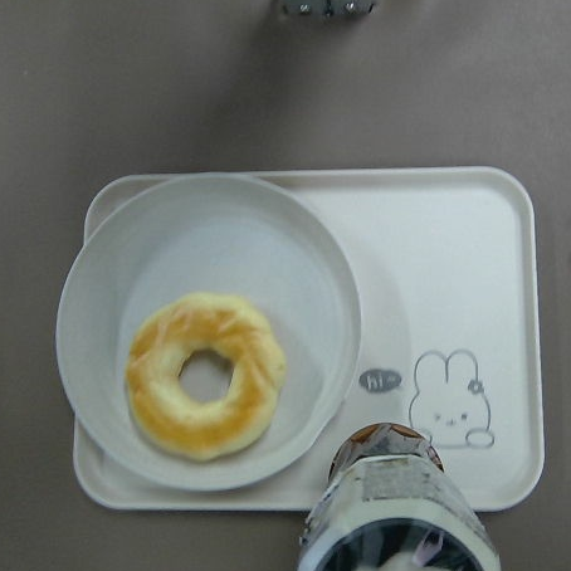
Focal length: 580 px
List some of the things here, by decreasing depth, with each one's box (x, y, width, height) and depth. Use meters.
white plate: [57, 174, 304, 317], 0.399 m
white rectangular tray: [73, 167, 472, 344], 0.395 m
donut bread: [126, 292, 161, 170], 0.365 m

